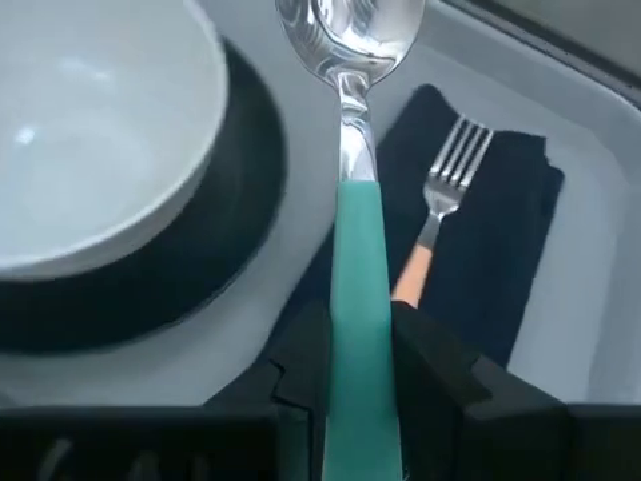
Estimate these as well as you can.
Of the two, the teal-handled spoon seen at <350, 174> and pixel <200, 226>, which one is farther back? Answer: Pixel <200, 226>.
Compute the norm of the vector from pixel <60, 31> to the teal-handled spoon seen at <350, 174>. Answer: ~7.1 in.
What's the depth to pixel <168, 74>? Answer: ~7.9 in.
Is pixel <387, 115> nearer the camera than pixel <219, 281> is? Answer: Nope.
